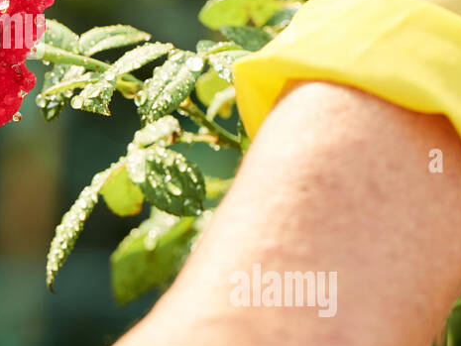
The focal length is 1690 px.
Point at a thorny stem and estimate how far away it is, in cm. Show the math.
Location: (133, 90)
Opposite edges: (41, 55), (241, 142)
Size in the image = √((241 - 41)² + (142 - 55)²) = 218 px
Real size ≈ 7.4 cm
Depth = focal length · real size / size in the image = 1690 · 7.4 / 218 = 57.4 cm
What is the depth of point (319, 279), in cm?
45.3
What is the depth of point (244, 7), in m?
0.607
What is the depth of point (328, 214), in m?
0.457
